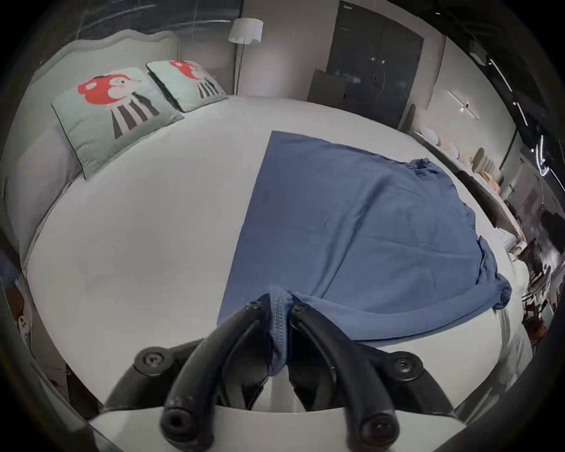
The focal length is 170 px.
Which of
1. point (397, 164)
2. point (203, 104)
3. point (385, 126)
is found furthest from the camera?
point (385, 126)

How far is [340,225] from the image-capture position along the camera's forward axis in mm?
200

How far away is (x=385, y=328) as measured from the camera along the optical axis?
0.123 m

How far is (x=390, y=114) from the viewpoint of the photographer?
6.642ft

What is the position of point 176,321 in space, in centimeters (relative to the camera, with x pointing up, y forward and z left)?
(-8.3, 11.0, 9.3)

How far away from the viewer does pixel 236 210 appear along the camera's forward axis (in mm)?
197

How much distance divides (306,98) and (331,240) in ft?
8.895

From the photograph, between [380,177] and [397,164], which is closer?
[380,177]

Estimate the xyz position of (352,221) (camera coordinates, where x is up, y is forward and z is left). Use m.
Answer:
(0.006, 0.207, -0.090)

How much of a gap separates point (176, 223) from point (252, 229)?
0.094 meters

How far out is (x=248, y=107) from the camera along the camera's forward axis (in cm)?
62.5

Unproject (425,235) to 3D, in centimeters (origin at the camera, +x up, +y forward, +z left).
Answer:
(-1.6, 20.6, -23.0)

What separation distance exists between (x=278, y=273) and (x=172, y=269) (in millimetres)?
106

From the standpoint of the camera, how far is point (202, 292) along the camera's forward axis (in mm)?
132

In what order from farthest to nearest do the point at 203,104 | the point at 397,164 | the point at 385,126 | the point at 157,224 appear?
the point at 385,126, the point at 203,104, the point at 397,164, the point at 157,224

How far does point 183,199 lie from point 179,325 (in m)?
0.156

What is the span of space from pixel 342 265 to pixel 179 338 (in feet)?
0.559

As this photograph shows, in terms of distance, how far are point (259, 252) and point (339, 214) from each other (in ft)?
0.386

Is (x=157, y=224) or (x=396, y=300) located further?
(x=157, y=224)

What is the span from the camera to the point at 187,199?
7.83 inches

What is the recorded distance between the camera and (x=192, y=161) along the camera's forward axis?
26.2 cm

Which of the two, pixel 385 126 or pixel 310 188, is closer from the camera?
pixel 310 188

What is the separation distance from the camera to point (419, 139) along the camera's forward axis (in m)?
1.779
